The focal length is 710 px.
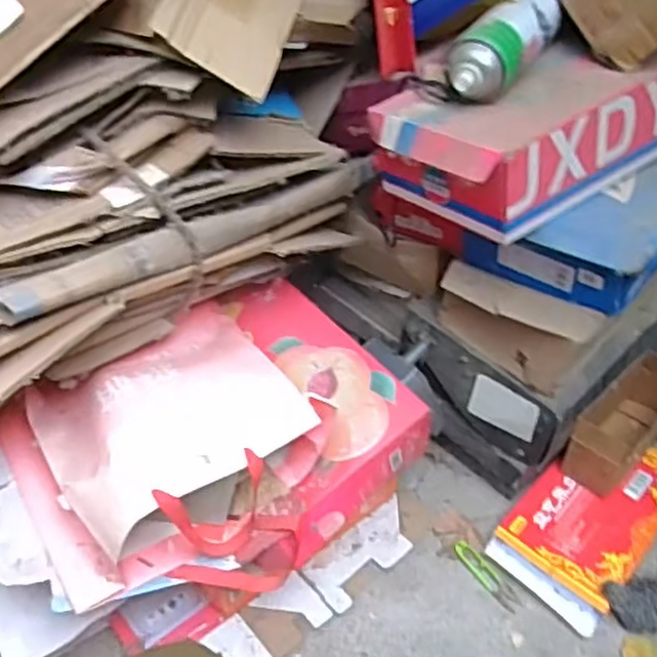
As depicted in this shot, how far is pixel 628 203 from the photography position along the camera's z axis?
0.859m

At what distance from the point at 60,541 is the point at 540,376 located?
25.10 inches

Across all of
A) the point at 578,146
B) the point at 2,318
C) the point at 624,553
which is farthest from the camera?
the point at 624,553

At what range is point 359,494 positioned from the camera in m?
0.894

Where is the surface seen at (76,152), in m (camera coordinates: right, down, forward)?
(-0.270, -0.188, 0.761)

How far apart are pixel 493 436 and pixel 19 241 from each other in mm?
685

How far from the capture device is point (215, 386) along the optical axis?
2.834ft

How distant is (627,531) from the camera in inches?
40.17

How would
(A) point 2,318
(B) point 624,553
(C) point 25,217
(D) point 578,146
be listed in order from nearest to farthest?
(A) point 2,318 → (C) point 25,217 → (D) point 578,146 → (B) point 624,553

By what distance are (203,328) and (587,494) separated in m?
0.626

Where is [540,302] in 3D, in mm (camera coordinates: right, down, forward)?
(269, -32, 904)

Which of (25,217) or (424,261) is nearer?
(25,217)

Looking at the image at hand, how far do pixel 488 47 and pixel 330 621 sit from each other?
76.2 centimetres

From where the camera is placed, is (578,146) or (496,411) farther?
(496,411)

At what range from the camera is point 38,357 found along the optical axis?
2.320 feet

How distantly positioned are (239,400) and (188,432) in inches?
2.99

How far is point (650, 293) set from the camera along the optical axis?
1.087 meters

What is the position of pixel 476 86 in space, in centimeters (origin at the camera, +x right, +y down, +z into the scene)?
(17.2, -28.2, 84.1)

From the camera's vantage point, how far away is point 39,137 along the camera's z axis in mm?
728

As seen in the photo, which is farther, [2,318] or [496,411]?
[496,411]

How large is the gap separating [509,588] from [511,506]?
0.409 ft

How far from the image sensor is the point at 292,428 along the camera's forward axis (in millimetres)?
837

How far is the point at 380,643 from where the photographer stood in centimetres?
93.8
